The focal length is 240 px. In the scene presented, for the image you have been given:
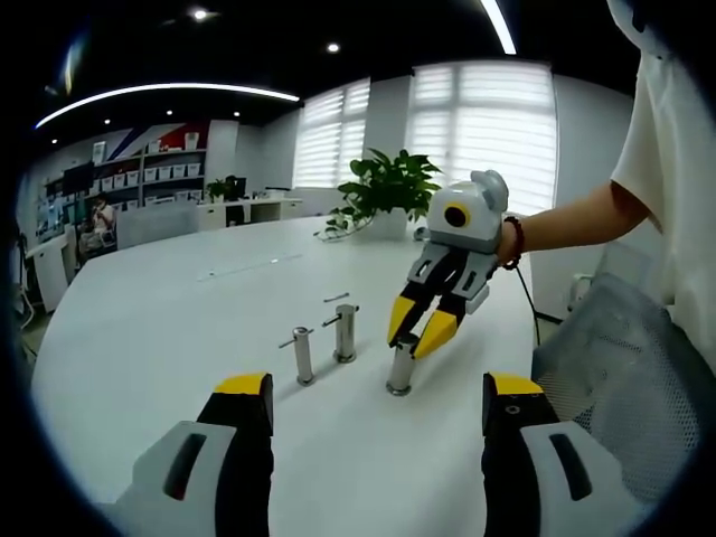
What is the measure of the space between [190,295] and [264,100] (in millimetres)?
5589

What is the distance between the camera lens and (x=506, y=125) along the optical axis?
1826 mm

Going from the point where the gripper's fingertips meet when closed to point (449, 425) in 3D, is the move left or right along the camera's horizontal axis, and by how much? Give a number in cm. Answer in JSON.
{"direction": "right", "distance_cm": 6.4}

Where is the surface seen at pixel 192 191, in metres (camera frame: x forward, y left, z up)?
(3.676, 3.821, 1.705)

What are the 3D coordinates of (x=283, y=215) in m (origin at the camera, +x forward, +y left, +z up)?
(3.062, 1.268, 0.802)

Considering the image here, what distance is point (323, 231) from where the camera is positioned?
969 millimetres

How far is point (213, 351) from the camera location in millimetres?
226

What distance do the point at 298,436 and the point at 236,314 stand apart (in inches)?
8.89

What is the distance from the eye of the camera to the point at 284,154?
4.10 metres

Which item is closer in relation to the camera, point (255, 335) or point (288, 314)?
point (255, 335)

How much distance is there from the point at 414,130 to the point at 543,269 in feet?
6.98

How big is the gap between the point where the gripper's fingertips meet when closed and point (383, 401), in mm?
110

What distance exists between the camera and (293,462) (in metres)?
0.13

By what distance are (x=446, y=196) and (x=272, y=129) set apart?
5686 millimetres

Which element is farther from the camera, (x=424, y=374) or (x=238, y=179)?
(x=238, y=179)

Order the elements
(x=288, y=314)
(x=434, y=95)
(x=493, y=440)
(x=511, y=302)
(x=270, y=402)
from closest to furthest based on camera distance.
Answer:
(x=493, y=440) → (x=270, y=402) → (x=288, y=314) → (x=511, y=302) → (x=434, y=95)

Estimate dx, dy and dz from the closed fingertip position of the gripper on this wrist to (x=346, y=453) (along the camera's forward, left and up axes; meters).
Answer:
(0.029, 0.026, -0.083)

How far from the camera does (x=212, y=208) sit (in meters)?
2.30

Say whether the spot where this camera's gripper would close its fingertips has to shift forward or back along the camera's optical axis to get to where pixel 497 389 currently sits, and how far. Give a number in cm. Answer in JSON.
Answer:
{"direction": "back", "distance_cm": 3.0}

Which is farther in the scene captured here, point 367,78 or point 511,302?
point 367,78

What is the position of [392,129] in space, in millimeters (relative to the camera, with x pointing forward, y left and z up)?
(2602, -221, 1821)

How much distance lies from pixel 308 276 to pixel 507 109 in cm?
263.8

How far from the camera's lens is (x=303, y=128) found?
3680 mm

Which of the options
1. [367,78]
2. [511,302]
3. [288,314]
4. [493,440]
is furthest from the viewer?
[367,78]

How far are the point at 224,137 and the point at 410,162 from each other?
535.5 centimetres

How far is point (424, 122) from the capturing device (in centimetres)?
236.6

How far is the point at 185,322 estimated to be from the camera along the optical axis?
26.3 cm
